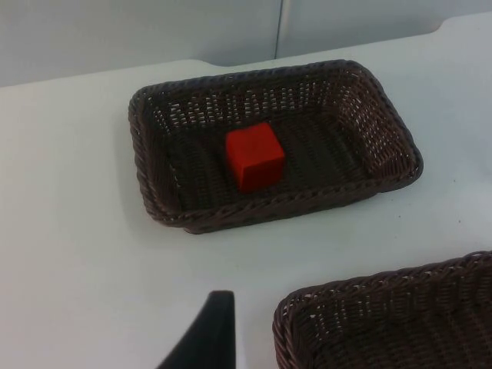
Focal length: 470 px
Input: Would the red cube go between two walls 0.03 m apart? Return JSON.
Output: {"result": false}
